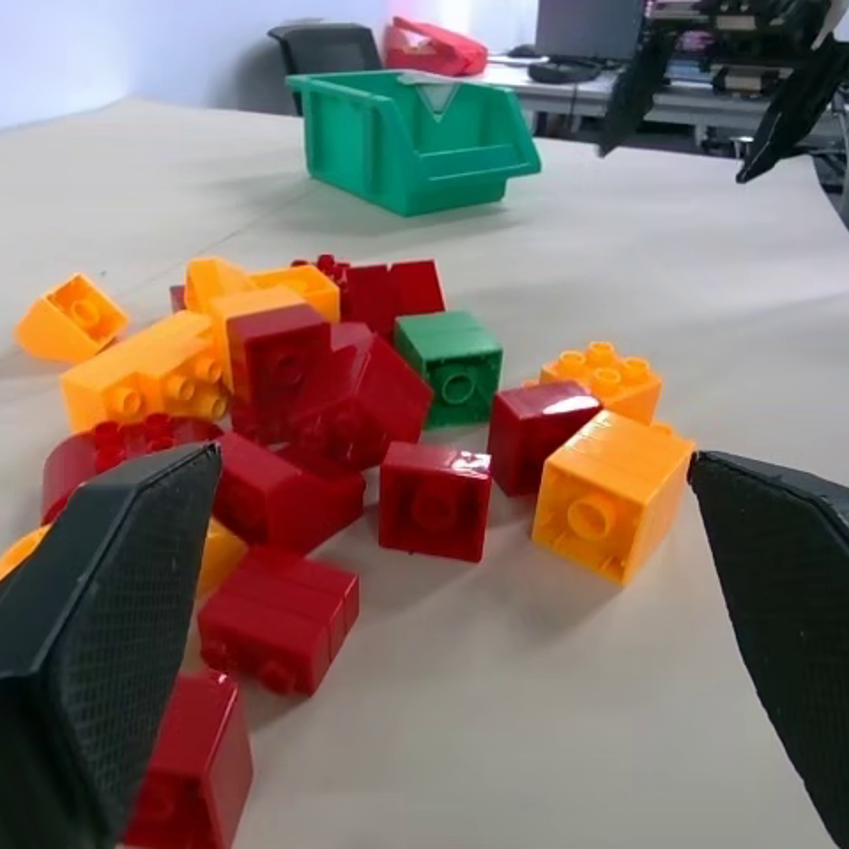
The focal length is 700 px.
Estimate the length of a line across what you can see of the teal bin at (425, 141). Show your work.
Actual size: about 17.6 cm
Endpoints: (305, 147), (529, 136)
Apparent size = sqrt((529 - 305)^2 + (147 - 136)^2) = 224 px
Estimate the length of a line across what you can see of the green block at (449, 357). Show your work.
Actual size: about 4.2 cm
Endpoints: (444, 314), (457, 423)
Apparent size = sqrt((457 - 444)^2 + (423 - 314)^2) = 110 px
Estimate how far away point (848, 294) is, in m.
0.377
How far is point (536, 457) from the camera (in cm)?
21.2
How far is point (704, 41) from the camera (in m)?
0.320
